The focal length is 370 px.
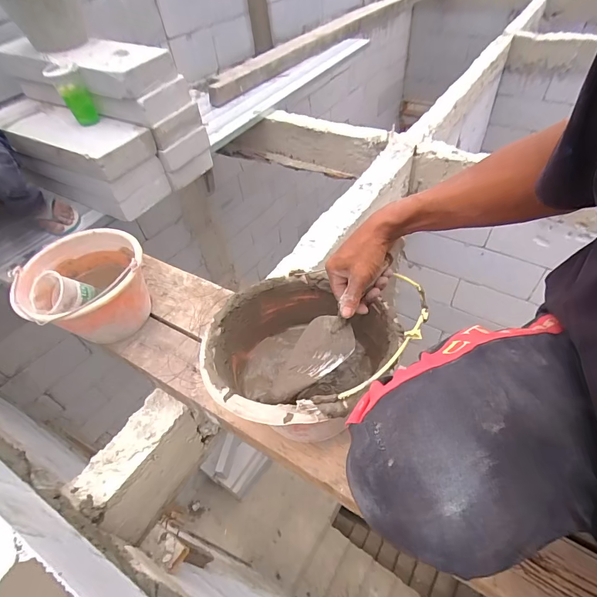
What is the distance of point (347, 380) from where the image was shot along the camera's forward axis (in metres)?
0.615

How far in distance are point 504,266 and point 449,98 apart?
86.9 cm

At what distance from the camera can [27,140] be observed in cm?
119.2

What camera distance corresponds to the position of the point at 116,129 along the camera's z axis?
1.208m

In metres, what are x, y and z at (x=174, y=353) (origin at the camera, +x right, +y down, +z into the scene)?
(-0.266, 0.121, 0.798)

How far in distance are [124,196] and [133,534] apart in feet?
3.119

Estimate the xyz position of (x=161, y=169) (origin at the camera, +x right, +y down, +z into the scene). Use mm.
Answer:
(-464, -436, 1289)

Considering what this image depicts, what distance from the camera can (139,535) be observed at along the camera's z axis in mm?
771

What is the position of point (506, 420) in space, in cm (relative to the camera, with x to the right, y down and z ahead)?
(12.0, 7.0, 20.2)

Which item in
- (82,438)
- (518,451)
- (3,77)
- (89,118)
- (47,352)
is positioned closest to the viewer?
(518,451)

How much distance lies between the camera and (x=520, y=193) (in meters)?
0.391

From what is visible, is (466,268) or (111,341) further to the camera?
(466,268)

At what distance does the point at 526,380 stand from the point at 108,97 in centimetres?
135.0

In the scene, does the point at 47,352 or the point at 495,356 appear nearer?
the point at 495,356

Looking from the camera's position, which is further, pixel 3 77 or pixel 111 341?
pixel 3 77

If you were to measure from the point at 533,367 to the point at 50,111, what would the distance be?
1630mm

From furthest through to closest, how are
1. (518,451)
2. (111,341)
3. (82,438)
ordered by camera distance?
(82,438) > (111,341) > (518,451)

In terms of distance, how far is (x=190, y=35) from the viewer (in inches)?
83.27

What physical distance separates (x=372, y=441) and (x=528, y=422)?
0.301 ft

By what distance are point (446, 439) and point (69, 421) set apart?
8.777ft

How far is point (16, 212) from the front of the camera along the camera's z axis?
1233mm

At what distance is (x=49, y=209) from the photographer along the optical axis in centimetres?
128.9

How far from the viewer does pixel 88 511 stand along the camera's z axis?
2.173 ft
